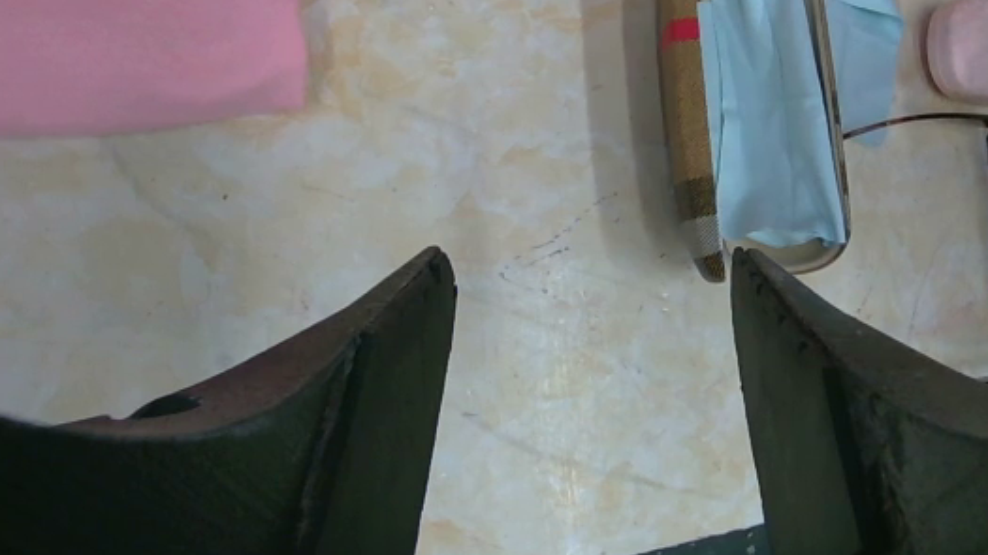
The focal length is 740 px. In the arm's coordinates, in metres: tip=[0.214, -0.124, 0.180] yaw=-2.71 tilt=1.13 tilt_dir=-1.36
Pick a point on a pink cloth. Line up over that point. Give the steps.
Pink cloth: pixel (138, 4)
Where the gripper would land: (426, 300)
Error right in the picture ≈ -0.111 m
Error up in the picture ≈ 0.097 m
Picture right, in the arm's axes = (cos(yaw), sin(yaw)) = (cos(-2.71), sin(-2.71)) = (-0.908, -0.418)
Picture up, in the arm's axes = (-sin(yaw), cos(yaw)) = (0.418, -0.908)
Move = error right * picture right + error up * picture up = -0.111 * (-0.908, -0.418) + 0.097 * (0.418, -0.908) = (0.141, -0.042) m
Target = tip + move = (0.214, -0.124) + (0.141, -0.042) = (0.355, -0.166) m
Distance to move = sqrt(0.141^2 + (-0.042)^2) = 0.147 m
Lined up to begin with (within 0.02 m)? 0.147 >= 0.02, so no
